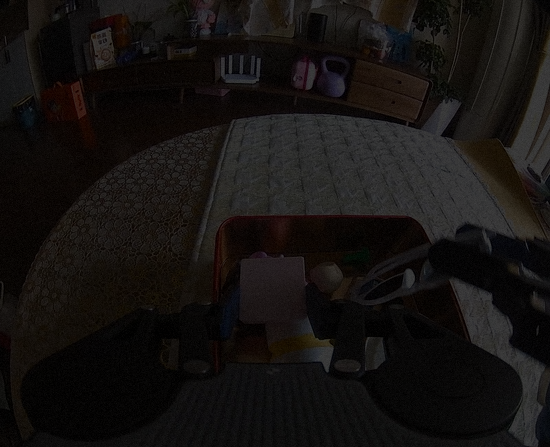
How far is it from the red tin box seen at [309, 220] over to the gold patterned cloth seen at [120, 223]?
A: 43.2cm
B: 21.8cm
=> B
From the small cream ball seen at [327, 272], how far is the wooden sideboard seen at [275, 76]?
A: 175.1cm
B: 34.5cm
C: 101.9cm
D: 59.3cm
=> A
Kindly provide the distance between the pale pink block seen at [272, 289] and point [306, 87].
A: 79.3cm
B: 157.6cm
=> B
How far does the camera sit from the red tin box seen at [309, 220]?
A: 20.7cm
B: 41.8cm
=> A
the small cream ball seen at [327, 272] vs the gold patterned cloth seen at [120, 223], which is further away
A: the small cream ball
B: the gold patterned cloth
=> B
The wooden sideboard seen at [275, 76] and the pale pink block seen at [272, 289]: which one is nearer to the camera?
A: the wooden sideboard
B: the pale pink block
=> B
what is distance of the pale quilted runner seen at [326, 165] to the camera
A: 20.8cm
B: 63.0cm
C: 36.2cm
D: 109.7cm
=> C
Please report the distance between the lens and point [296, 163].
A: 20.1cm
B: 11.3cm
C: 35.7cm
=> C
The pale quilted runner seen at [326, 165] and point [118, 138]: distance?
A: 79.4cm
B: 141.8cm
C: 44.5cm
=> B
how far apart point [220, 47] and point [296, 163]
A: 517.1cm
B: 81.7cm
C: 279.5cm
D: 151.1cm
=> D
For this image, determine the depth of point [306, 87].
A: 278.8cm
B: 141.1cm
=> B
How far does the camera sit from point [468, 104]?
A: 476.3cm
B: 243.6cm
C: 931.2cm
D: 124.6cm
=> D
